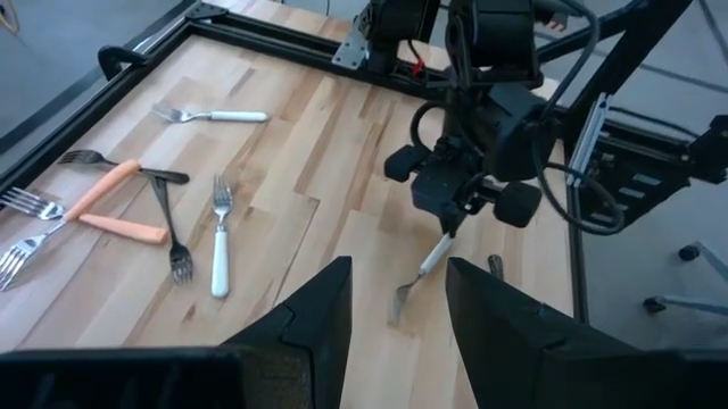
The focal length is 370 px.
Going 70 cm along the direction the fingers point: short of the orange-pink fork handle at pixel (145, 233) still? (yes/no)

no

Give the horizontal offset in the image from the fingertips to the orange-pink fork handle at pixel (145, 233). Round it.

28 cm to the left

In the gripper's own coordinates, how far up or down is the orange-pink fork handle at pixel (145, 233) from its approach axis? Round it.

13 cm down

